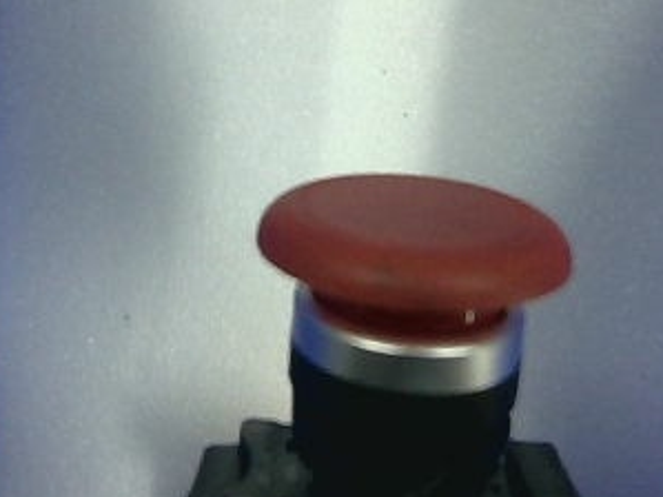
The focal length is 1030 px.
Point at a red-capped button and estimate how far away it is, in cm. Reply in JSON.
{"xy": [420, 247], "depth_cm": 13.2}
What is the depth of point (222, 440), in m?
0.23
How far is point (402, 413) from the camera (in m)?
0.13
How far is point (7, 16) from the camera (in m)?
0.22
